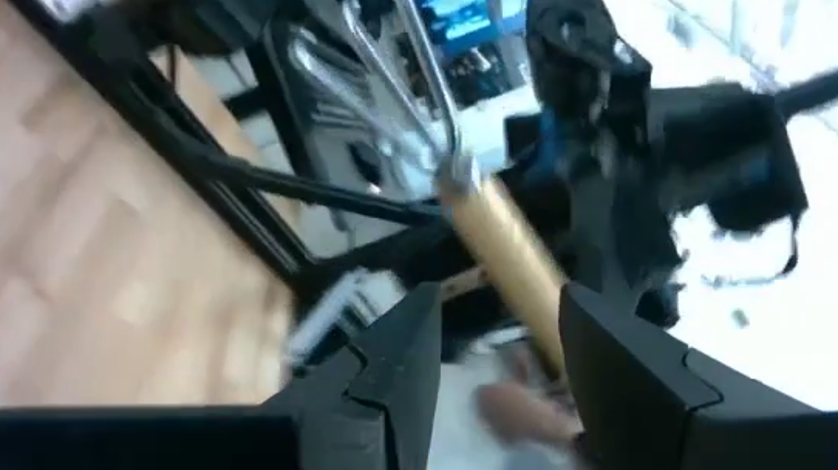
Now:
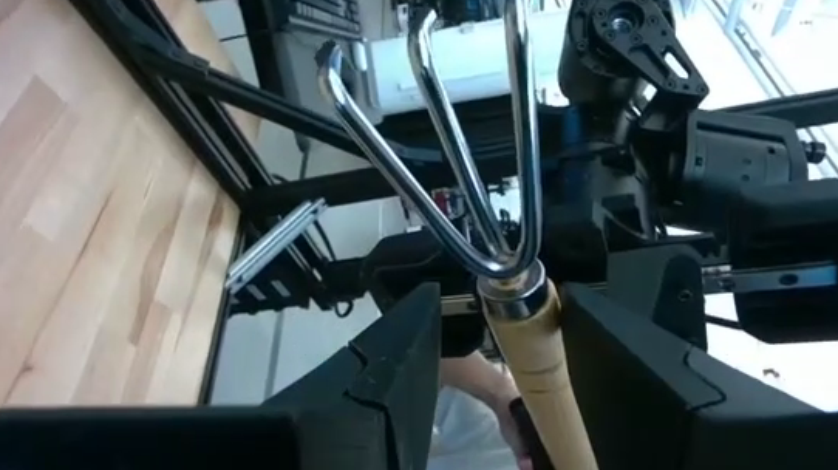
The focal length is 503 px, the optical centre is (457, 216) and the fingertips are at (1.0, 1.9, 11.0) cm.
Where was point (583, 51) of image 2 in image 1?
[542, 60]
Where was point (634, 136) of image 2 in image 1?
[607, 121]
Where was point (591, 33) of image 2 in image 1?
[544, 43]
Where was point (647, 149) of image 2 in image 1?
[618, 128]
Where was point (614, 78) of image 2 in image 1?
[577, 77]
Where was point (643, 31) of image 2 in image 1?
[589, 33]
